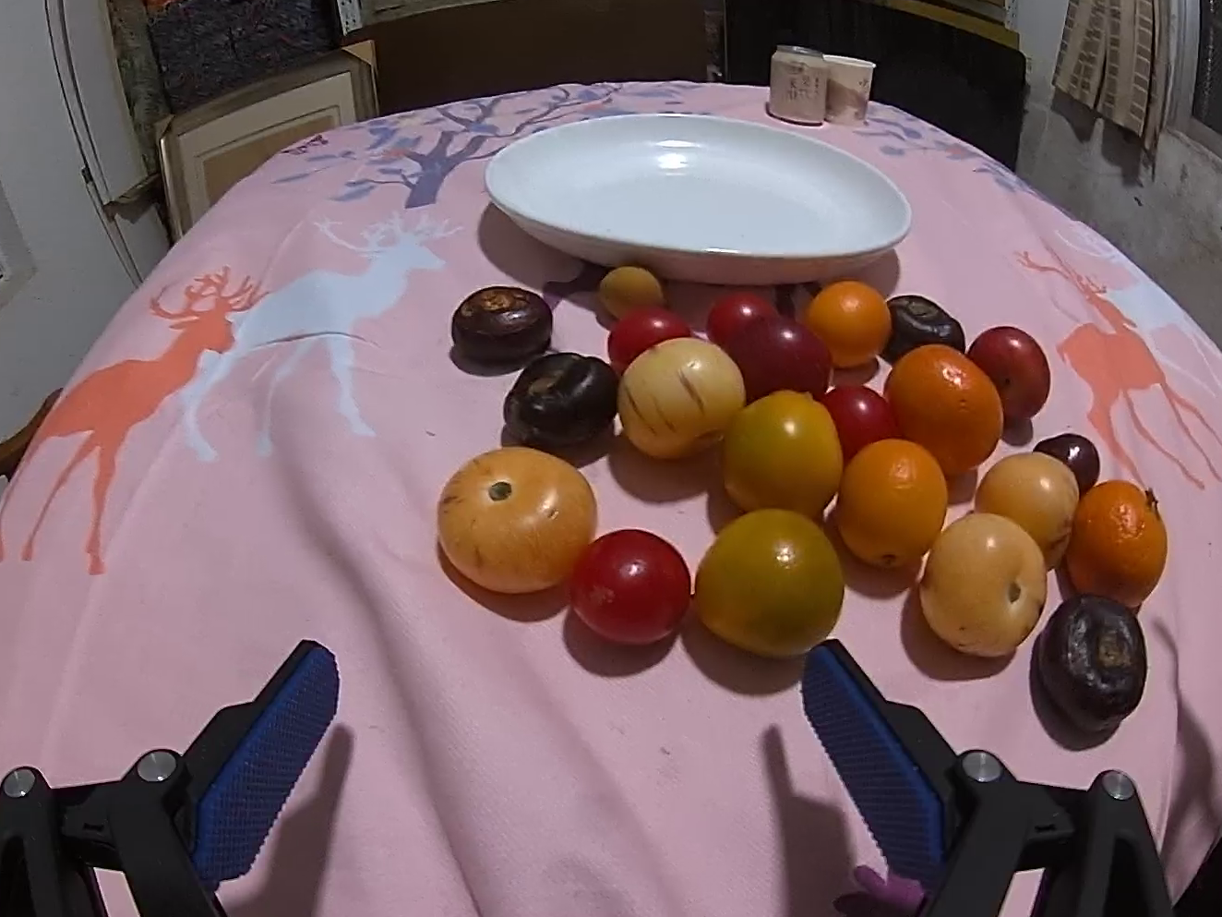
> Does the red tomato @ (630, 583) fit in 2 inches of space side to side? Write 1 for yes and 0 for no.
1
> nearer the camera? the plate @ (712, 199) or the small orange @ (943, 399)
small orange
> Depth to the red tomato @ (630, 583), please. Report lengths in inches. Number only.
5.2
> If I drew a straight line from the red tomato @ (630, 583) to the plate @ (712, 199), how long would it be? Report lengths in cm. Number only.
29.2
